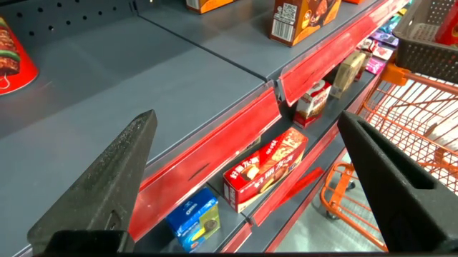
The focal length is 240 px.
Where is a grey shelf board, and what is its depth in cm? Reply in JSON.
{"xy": [230, 29], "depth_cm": 34.8}
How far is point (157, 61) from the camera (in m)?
0.30
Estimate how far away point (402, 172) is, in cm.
8.6
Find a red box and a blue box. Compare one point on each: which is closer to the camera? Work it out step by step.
Red box: pixel (252, 178), depth ≈ 54.7 cm
Blue box: pixel (193, 220), depth ≈ 45.7 cm
Compare the depths: 45.7 < 54.7
Answer: blue box
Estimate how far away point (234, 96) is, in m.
0.25
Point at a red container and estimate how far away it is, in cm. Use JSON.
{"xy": [18, 68], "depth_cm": 25.4}
